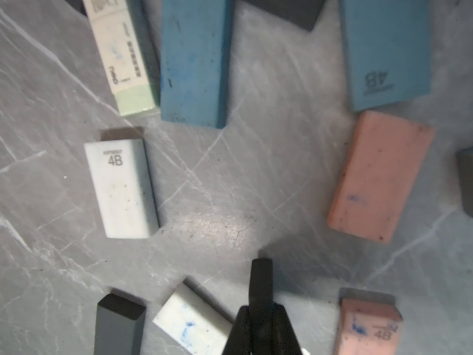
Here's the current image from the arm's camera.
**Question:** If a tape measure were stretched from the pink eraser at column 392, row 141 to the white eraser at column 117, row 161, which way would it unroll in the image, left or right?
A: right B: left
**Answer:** B

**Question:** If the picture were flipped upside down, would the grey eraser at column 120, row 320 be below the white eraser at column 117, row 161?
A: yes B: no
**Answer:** B

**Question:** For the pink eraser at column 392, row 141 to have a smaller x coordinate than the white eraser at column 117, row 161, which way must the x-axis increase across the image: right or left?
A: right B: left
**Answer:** B

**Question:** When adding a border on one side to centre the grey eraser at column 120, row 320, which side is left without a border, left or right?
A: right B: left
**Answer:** A

